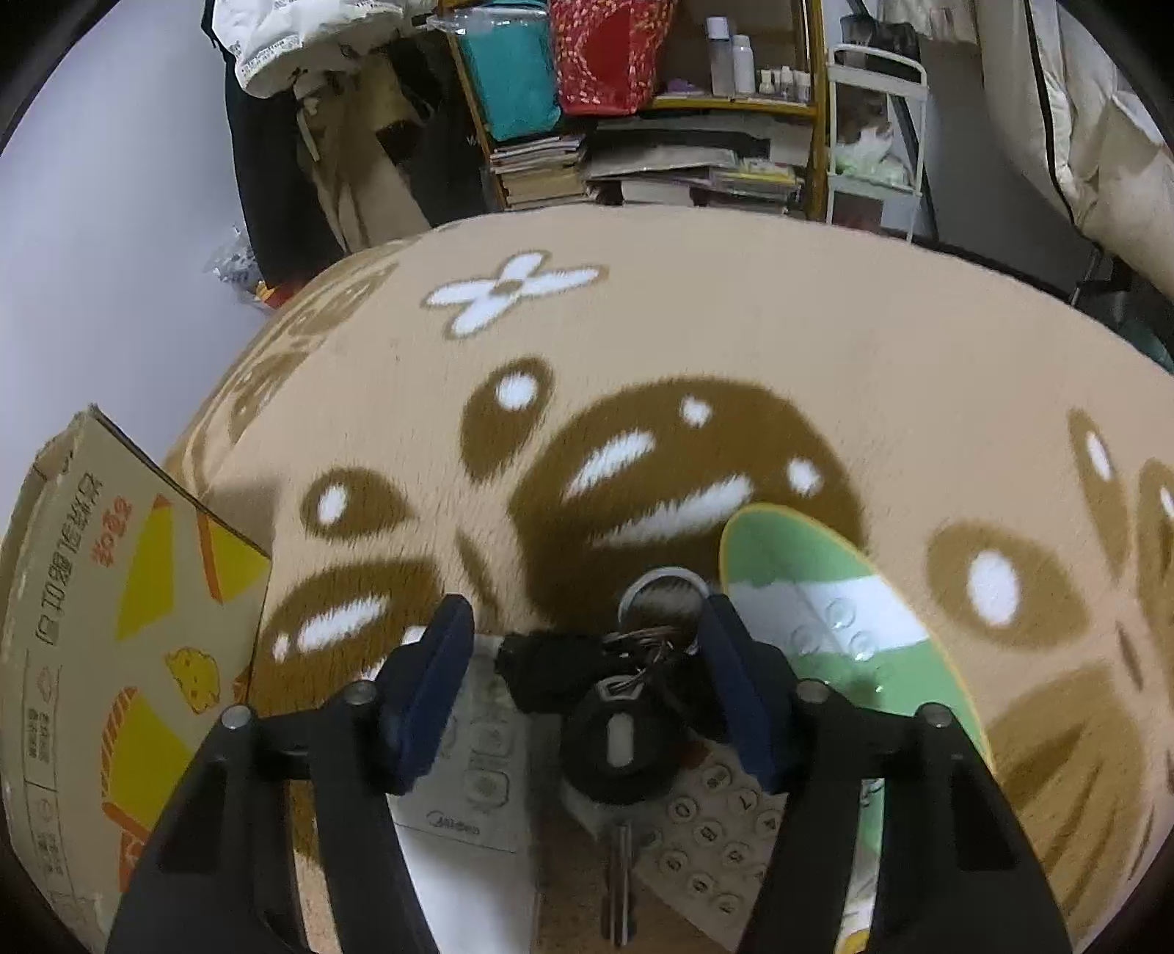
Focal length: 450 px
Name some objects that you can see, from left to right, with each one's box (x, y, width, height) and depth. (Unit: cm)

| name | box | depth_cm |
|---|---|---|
| book stack | [490, 134, 99, 76] | 75.8 |
| book stack | [580, 115, 231, 99] | 70.4 |
| white remote control | [632, 741, 246, 211] | 8.1 |
| green white oval board | [719, 503, 274, 349] | 11.8 |

